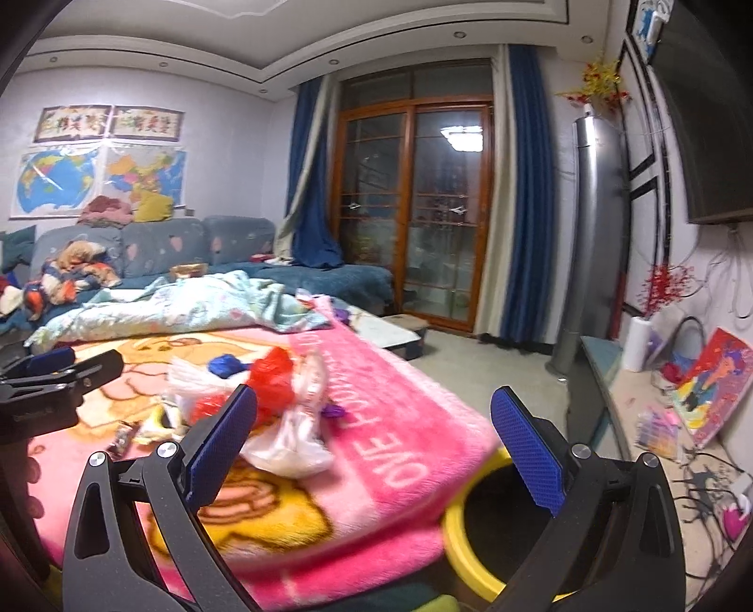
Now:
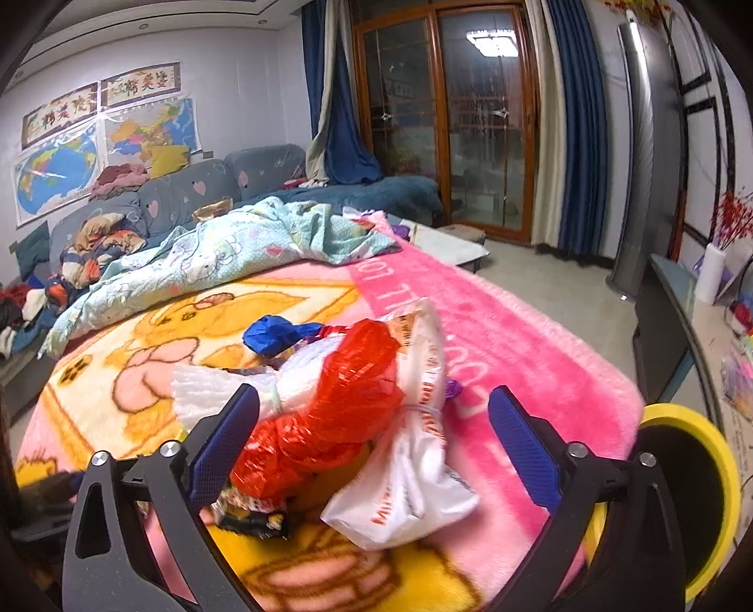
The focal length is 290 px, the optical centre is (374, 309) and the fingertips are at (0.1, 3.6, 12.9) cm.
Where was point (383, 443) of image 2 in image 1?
[281, 416]
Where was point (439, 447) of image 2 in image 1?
[310, 422]
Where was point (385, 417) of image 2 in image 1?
[281, 400]
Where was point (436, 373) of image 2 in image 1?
[317, 387]
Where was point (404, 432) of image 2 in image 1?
[292, 412]
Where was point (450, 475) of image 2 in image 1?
[316, 441]
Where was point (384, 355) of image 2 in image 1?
[284, 364]
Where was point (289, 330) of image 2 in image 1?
[238, 364]
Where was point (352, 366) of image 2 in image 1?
[266, 365]
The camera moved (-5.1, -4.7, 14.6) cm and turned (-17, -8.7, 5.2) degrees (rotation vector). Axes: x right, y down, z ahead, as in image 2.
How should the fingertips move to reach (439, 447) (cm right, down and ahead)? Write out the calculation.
Same point in image 1: (310, 422)
Lens distortion: noticeable, but triangulation still works here
Without the rotation = (310, 422) rotated by (17, 8.7, -5.2) degrees = (364, 332)
Parallax in y = 332 - 447 = -115 px
Pixels from centre = 332 - 309 = 23 px
Depth = (focal length * move down - pixels from centre * move ahead) / parallax = (290 * (-4.7) - 23 * 14.6) / (-115) = (-1363 - 335.8) / (-115) = -1698.8 / (-115) = 14.8 cm
Right of the camera ≈ 3.7 cm
Down from the camera ≈ 7.9 cm
Offset = (right, down, depth) - fingertips = (3.7, 7.9, 14.8) - (0.1, 3.6, 12.9) = (3.6, 4.3, 1.9) cm
Is that point where the fingertips would close? no
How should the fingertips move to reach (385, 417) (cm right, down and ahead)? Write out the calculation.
Same point in image 1: (281, 400)
Lens distortion: small
Without the rotation = (281, 400) rotated by (17, 8.7, -5.2) degrees = (335, 315)
Parallax in y = 315 - 417 = -102 px
Pixels from centre = 315 - 309 = 6 px
Depth = (focal length * move down - pixels from centre * move ahead) / parallax = (290 * (-4.7) - 6 * 14.6) / (-102) = (-1363 - 87.6) / (-102) = -1450.6 / (-102) = 14.2 cm
Right of the camera ≈ 0.6 cm
Down from the camera ≈ 5.6 cm
Offset = (right, down, depth) - fingertips = (0.6, 5.6, 14.2) - (0.1, 3.6, 12.9) = (0.5, 2.0, 1.3) cm
Is that point where the fingertips would close? no
